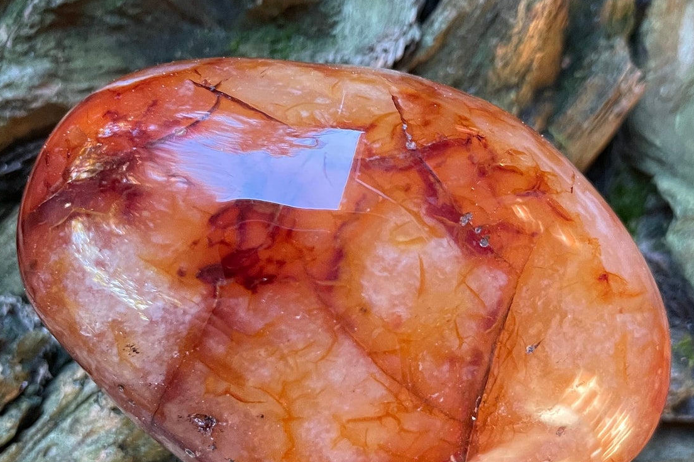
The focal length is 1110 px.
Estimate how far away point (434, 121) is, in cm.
11.1
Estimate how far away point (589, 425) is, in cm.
11.0
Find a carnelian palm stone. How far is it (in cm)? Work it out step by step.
Pixel: (348, 295)
Opposite edges: (33, 174), (658, 416)
Size in pixels = sqrt((658 - 33)^2 + (416 - 174)^2) = 670 px
Physical size: about 6.5 cm
Distance = focal length * physical size / size in pixels = 1110 * 6.5 / 670 = 10.8 cm
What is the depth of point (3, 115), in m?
0.129
